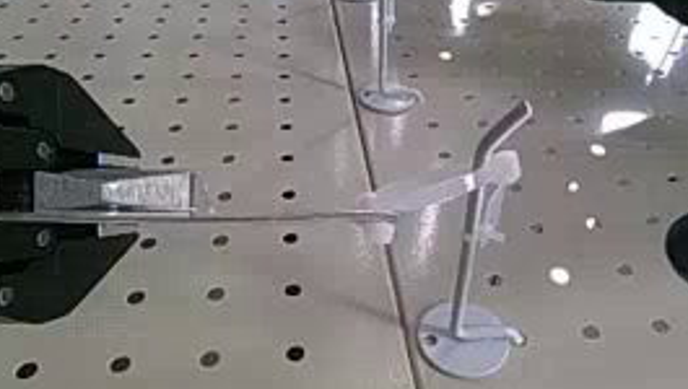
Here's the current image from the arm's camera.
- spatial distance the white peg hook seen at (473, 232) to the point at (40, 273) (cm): 10.9
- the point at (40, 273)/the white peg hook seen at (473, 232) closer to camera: point at (40, 273)
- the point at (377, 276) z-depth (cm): 22.5
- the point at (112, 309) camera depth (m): 0.206
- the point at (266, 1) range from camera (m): 0.448
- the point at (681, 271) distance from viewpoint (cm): 12.5
